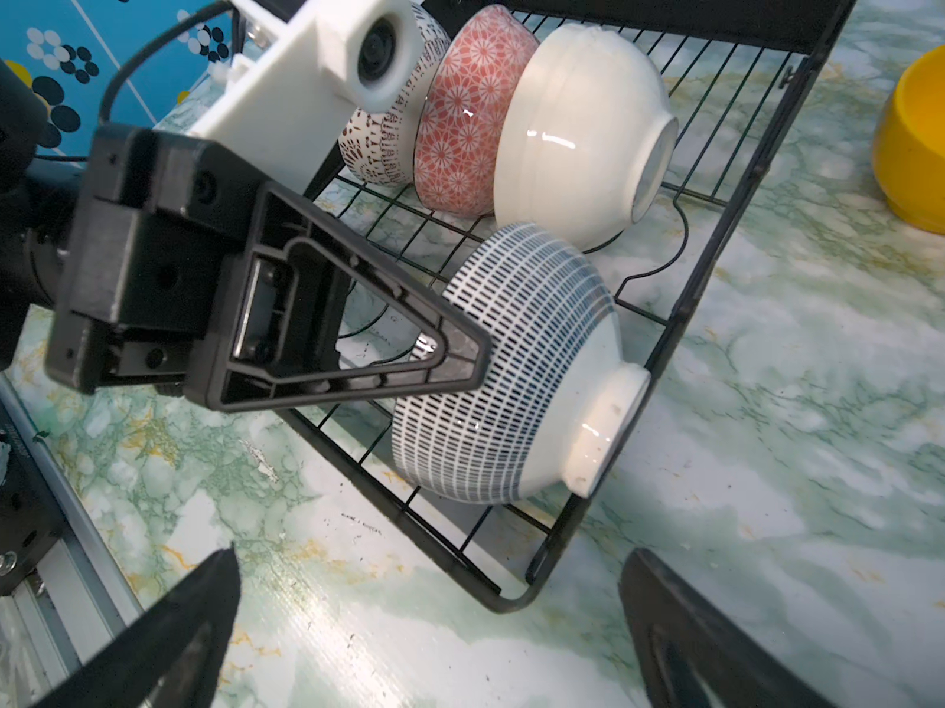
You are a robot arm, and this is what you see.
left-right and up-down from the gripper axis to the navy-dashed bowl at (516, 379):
3.1 centimeters to the right, 2.1 centimeters up
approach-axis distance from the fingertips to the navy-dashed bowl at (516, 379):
4.9 centimeters
